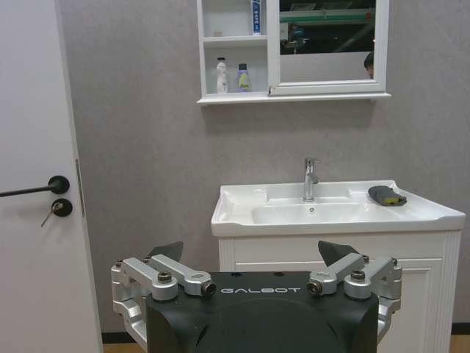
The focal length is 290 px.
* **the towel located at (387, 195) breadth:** 13.0 cm
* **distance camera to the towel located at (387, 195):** 116.7 cm
